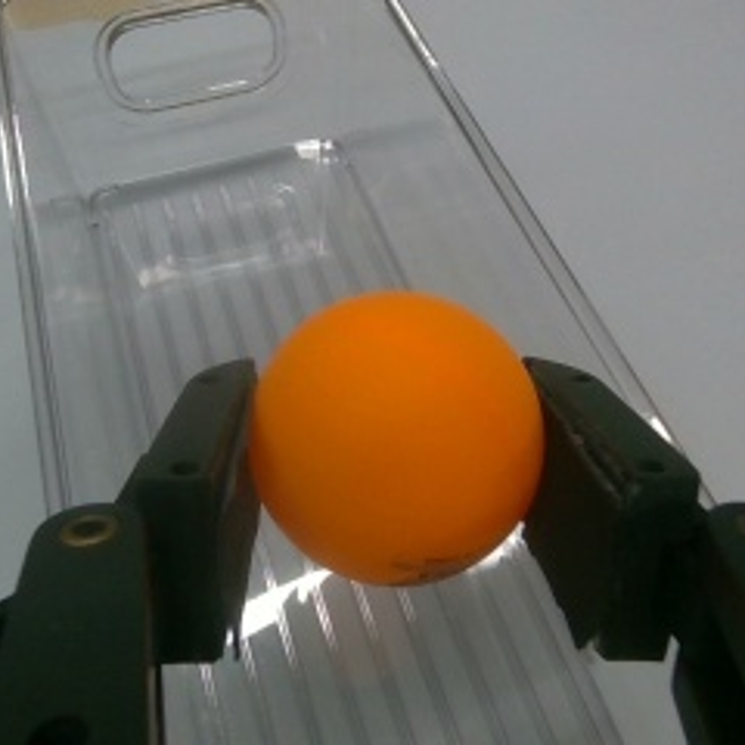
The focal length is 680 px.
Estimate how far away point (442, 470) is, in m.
0.074
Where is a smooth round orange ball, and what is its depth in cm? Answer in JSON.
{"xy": [398, 411], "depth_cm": 6.9}
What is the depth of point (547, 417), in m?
0.085
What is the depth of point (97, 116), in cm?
25.2
